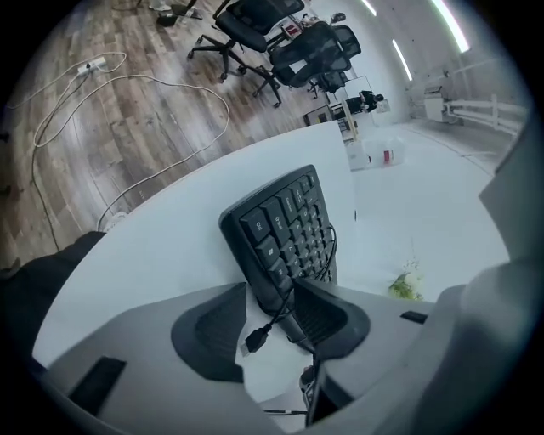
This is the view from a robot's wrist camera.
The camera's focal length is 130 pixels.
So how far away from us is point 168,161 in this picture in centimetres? 64.0
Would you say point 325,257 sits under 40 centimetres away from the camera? Yes
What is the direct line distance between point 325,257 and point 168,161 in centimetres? 95.0
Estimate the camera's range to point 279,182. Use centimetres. 11.4
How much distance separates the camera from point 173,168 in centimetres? 66.7
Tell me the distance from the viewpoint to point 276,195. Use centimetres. 10.8
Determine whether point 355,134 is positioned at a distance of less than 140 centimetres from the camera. No
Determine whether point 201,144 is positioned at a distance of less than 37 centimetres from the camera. No
